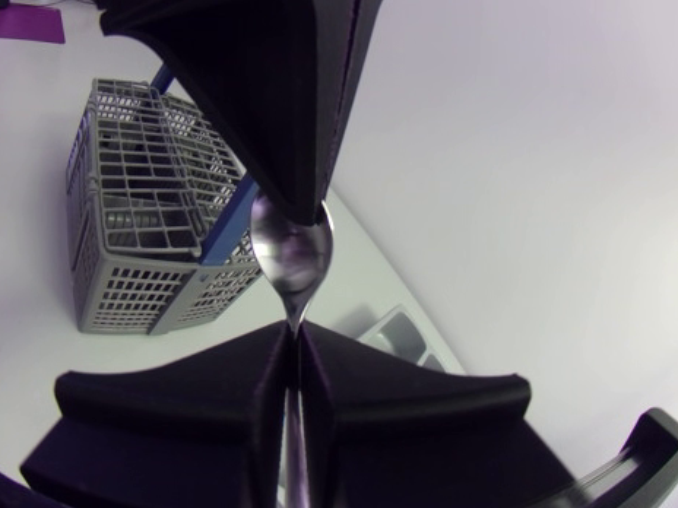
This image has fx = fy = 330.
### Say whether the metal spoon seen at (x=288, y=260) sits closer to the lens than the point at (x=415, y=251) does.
yes

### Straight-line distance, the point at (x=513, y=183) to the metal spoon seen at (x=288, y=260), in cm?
64.9 cm

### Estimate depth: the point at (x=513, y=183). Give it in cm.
Approximately 60.9 cm.

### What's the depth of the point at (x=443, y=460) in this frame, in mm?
Close to 36 mm.

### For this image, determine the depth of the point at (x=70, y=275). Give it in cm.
About 22.5 cm from the camera.

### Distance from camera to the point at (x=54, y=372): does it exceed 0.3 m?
no

